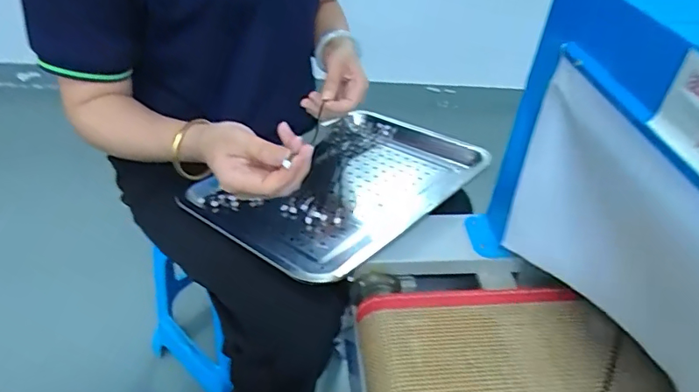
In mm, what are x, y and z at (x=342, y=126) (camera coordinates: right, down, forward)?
(-13, -123, 909)

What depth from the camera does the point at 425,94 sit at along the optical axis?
2.132m

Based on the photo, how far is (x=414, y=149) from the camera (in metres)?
0.848

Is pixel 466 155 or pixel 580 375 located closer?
pixel 580 375

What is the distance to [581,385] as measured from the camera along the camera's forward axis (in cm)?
52.5

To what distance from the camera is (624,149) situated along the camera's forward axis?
43.5 cm

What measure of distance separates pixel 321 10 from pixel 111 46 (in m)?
0.427

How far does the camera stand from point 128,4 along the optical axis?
61.0cm

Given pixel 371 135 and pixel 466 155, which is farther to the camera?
pixel 371 135

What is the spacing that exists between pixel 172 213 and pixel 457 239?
408mm

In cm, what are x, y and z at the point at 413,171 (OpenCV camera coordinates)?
(9.9, -3.9, 80.4)

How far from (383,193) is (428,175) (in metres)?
0.084

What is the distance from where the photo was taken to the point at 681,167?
1.154 ft

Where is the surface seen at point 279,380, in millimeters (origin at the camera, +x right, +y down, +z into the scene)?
(-88, 234, 653)

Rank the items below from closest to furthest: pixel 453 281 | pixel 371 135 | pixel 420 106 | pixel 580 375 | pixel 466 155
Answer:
pixel 580 375, pixel 453 281, pixel 466 155, pixel 371 135, pixel 420 106

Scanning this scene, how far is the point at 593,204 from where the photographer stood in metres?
0.518

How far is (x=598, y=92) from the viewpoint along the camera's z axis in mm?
452

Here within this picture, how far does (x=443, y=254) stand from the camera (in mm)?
652

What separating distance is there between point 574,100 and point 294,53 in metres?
0.513

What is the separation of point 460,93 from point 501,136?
1.107 ft

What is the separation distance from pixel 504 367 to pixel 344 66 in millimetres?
450

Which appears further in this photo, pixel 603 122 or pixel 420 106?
pixel 420 106

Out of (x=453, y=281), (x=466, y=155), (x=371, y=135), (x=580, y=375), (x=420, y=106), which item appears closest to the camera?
(x=580, y=375)
